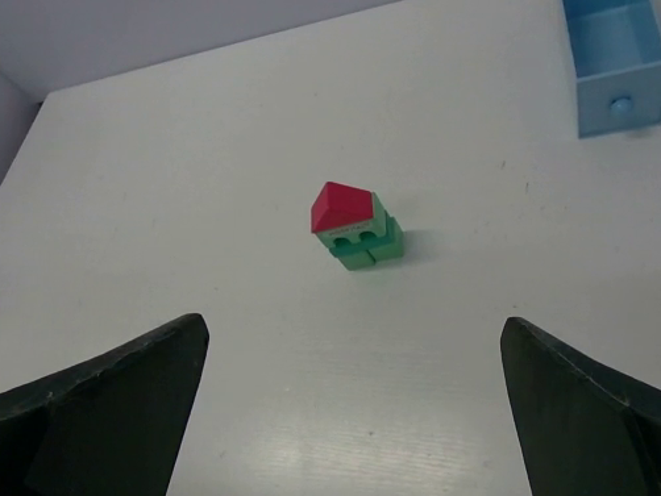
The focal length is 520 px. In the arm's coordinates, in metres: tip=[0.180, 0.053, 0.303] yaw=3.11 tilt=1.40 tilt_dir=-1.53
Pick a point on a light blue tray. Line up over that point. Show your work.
Light blue tray: pixel (632, 71)
Spot straight below the gripper: (509, 466)
Gap right in the image: about 0.146 m
Gap up in the image: about 0.284 m
Image right, in the arm's axes = (cos(yaw), sin(yaw)) = (cos(3.11), sin(3.11)) = (-1.000, 0.032)
Image up, in the arm's axes = (-sin(yaw), cos(yaw)) = (-0.032, -1.000)
Move = gap right * image right + gap up * image up = 0.146 * (-1.000, 0.032) + 0.284 * (-0.032, -1.000) = (-0.155, -0.279) m
New position = tip + move = (0.180, 0.053) + (-0.155, -0.279) = (0.025, -0.226) m
Distance to move = sqrt((-0.155)^2 + (-0.279)^2) = 0.319 m
Lined up already (within 0.02 m)? 0.319 >= 0.02, so no
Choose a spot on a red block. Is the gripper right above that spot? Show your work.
Red block: pixel (343, 205)
Spot straight below the gripper: (509, 466)
Gap right in the image: about -0.099 m
Gap up in the image: about 0.199 m
Image right, in the arm's axes = (cos(yaw), sin(yaw)) = (cos(3.11), sin(3.11)) = (-1.000, 0.032)
Image up, in the arm's axes = (-sin(yaw), cos(yaw)) = (-0.032, -1.000)
Move = gap right * image right + gap up * image up = -0.099 * (-1.000, 0.032) + 0.199 * (-0.032, -1.000) = (0.093, -0.202) m
New position = tip + move = (0.180, 0.053) + (0.093, -0.202) = (0.273, -0.149) m
Distance to move = sqrt(0.093^2 + (-0.202)^2) = 0.222 m
Lined up (within 0.02 m)? 0.222 >= 0.02, so no
